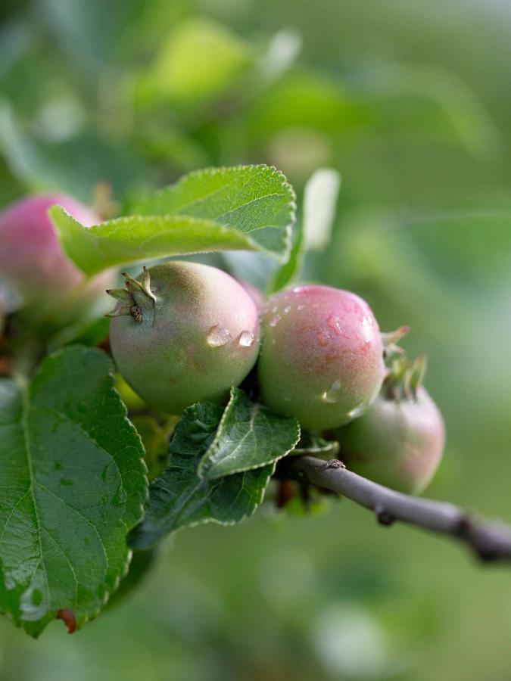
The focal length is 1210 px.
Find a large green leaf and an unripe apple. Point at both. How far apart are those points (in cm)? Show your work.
Large green leaf: at (191, 220), depth ~ 22.2 cm
Unripe apple: at (184, 334), depth ~ 23.2 cm
Gap in the image plane ~ 2.1 cm
Depth gap = 23.2 - 22.2 = 1.0 cm
Distance = sqrt(gap in the image plane**2 + depth gap**2) = sqrt(2.1**2 + 1.0**2) = 2.3 cm
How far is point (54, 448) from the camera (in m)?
0.26
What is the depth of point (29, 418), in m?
0.27
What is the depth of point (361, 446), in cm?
25.3
